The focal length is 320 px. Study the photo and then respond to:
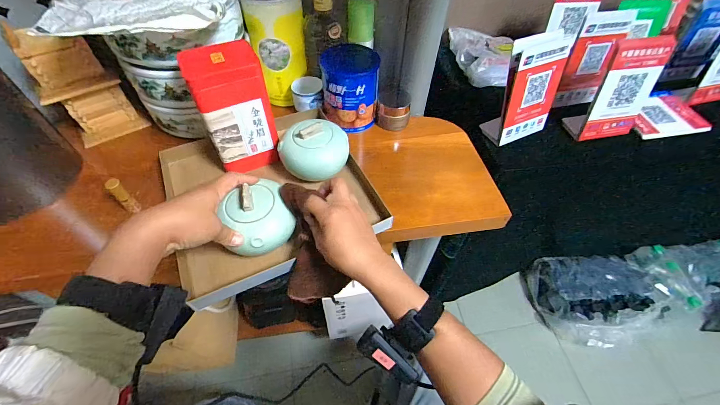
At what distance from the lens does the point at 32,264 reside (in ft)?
1.681

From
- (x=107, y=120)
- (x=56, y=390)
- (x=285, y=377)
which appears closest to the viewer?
(x=56, y=390)

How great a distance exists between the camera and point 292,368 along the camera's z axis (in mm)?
1040

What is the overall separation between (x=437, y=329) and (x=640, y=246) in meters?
1.249

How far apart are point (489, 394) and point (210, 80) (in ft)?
1.551

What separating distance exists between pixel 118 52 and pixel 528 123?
66.6 centimetres

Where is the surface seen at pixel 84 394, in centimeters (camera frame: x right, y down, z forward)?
(-18.3, 12.8, 21.4)

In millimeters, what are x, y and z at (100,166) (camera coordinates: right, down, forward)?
(-479, -67, 596)

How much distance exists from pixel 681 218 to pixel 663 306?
32.5 cm

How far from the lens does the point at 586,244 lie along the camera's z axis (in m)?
1.204

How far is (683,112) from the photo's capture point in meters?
0.703

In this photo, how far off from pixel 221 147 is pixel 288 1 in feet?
0.895

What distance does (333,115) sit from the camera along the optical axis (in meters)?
0.588

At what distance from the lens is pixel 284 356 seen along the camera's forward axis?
3.423 ft

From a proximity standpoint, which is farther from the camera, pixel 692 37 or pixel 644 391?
pixel 644 391

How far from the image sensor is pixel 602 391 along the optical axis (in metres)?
1.040

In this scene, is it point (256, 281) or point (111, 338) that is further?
point (256, 281)

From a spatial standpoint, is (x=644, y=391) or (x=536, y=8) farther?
(x=644, y=391)

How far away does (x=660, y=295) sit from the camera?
1.106 metres

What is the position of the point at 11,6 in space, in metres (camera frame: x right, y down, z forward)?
(-0.522, -0.294, 0.484)

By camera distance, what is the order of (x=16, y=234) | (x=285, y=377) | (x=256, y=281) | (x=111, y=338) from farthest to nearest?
(x=285, y=377)
(x=16, y=234)
(x=256, y=281)
(x=111, y=338)

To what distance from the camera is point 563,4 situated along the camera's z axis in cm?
67.9

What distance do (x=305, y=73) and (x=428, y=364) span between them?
1.792 ft
